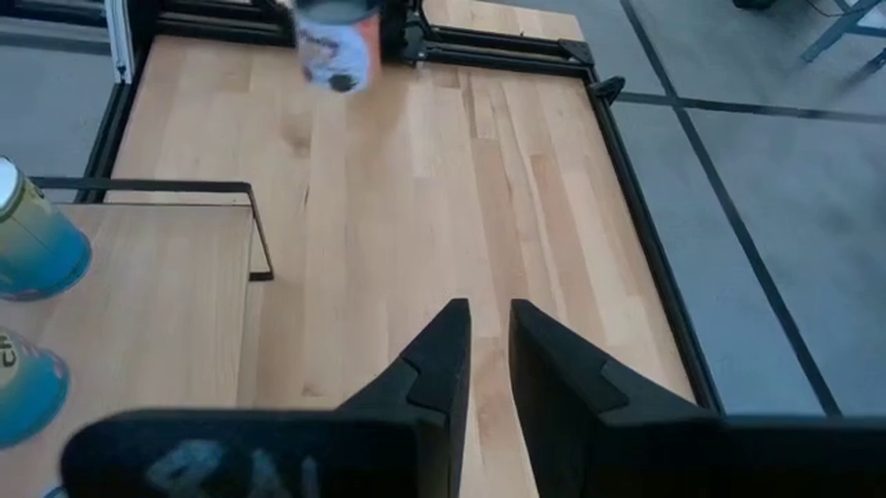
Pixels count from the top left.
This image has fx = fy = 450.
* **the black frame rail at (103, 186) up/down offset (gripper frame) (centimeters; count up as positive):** -2.2
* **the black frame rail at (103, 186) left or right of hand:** left
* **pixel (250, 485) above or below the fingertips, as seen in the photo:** below
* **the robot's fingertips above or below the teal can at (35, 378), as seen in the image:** above
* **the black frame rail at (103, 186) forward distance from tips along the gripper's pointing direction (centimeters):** 24.4
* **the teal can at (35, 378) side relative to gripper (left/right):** left
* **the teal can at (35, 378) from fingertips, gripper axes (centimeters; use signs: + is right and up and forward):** [-25.8, -11.4, 12.8]
